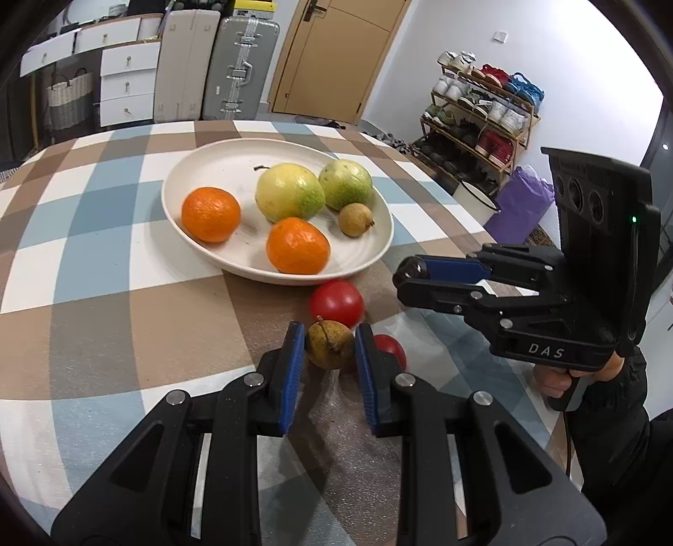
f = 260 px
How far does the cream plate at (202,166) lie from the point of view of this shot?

roughly 21.2 cm

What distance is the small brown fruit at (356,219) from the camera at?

roughly 21.0 cm

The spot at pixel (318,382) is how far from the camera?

roughly 13.3 cm

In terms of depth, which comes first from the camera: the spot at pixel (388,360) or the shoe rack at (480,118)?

the spot at pixel (388,360)

